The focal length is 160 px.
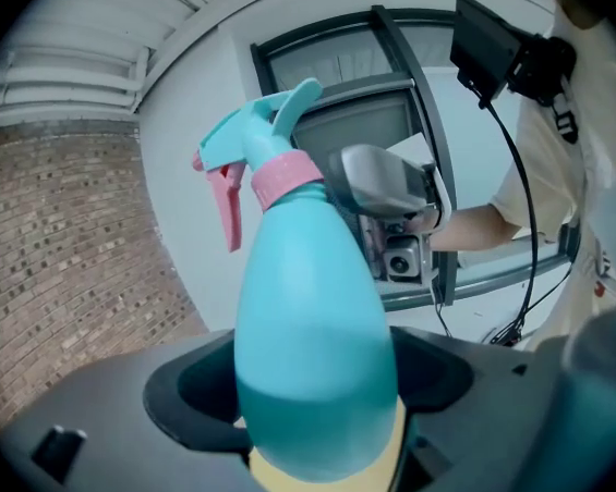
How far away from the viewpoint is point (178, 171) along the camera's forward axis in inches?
36.11

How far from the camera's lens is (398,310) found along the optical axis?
1.116 metres

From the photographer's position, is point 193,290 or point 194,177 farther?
point 193,290

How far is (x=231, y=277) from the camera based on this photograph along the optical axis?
1.036 metres

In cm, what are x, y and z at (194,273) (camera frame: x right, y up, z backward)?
(-90.8, -21.9, -117.0)

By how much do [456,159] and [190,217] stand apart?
1.798 m

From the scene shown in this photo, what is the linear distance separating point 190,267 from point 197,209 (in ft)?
1.684

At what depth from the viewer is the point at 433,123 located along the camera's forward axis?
0.642 m

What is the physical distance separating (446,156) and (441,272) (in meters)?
0.795

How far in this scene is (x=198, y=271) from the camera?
1.141 metres

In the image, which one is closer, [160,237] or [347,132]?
[347,132]

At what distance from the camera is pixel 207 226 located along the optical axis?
0.968 meters

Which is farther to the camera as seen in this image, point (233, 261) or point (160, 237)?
point (160, 237)

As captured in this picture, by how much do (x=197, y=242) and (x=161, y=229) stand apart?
1.675 feet

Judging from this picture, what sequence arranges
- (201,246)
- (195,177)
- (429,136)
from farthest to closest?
(201,246)
(195,177)
(429,136)

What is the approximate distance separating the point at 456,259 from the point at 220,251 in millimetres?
1537

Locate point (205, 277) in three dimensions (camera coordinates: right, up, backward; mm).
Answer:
(-779, -233, -1133)

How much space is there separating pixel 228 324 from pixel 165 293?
0.603m

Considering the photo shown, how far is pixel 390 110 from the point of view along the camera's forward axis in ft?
2.686

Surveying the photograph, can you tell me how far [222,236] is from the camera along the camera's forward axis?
950mm

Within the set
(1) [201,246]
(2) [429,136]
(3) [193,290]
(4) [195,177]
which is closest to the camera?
(2) [429,136]

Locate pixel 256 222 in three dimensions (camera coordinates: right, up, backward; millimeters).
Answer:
(-271, 124, -848)

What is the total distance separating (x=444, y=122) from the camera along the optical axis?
702 millimetres
